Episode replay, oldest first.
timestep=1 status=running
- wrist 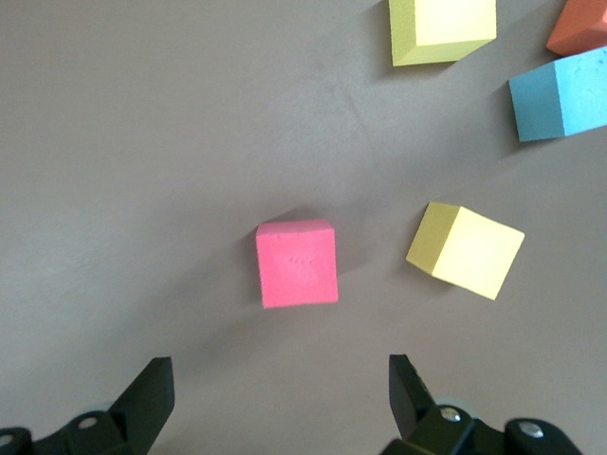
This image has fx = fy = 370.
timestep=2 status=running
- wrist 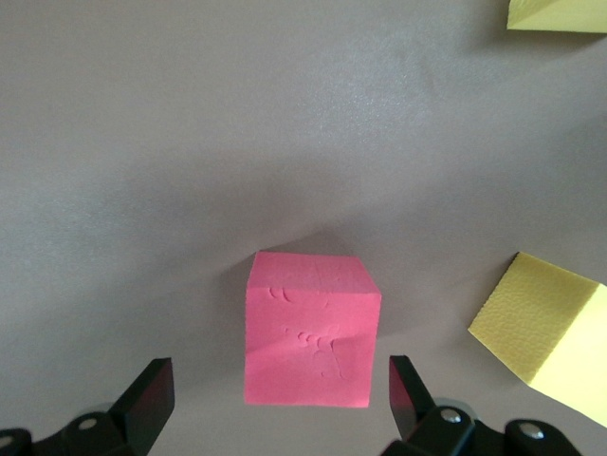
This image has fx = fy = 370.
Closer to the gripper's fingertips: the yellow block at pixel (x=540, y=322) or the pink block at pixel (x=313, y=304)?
pink block
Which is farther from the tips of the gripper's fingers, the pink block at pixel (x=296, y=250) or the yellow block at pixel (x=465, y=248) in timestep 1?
yellow block
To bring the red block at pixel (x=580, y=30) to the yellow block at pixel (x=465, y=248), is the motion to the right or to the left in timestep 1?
left
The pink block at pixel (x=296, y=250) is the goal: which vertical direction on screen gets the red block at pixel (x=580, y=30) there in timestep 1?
down
